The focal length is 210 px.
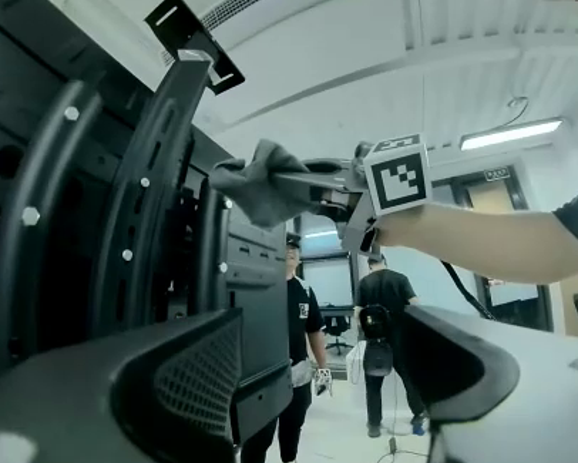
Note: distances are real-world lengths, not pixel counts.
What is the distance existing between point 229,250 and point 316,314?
118.0 centimetres

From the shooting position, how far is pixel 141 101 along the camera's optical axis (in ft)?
1.112

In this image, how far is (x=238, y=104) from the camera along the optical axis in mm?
1483

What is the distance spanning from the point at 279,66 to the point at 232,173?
4.296 feet

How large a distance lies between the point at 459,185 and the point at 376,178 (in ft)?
11.247

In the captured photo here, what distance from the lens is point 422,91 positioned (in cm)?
152.9

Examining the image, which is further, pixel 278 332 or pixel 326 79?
pixel 326 79

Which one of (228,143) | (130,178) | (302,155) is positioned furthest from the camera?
(302,155)

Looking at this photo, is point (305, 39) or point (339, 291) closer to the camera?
point (305, 39)

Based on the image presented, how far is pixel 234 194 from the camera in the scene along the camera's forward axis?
0.270 m

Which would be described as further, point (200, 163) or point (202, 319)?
point (200, 163)

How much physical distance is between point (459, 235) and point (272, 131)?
238.4cm

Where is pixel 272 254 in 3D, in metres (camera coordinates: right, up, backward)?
(-0.039, -0.054, -0.515)

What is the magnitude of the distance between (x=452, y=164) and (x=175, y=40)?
3238mm

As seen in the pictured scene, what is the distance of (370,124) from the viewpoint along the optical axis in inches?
81.41

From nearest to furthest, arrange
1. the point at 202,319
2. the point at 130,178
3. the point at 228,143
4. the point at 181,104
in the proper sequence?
the point at 202,319
the point at 130,178
the point at 181,104
the point at 228,143

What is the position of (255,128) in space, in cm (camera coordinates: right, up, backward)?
(-38.7, 110.4, -219.4)

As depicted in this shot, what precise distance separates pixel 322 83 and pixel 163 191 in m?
1.570

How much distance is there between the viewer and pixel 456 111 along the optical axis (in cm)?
168.3

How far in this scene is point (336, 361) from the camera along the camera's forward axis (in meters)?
3.565

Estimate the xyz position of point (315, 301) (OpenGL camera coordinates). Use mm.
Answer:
(171, -479, -1443)

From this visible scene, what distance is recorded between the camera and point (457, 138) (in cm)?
211.0

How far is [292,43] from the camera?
0.990 m
